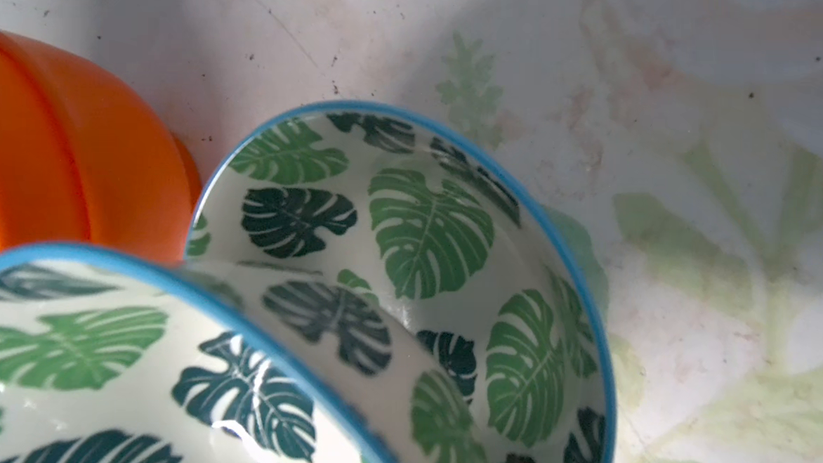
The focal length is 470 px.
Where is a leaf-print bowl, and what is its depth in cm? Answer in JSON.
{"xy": [354, 193], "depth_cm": 14.4}
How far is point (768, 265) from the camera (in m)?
0.131
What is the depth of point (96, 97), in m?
0.151
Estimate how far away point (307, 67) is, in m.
0.174
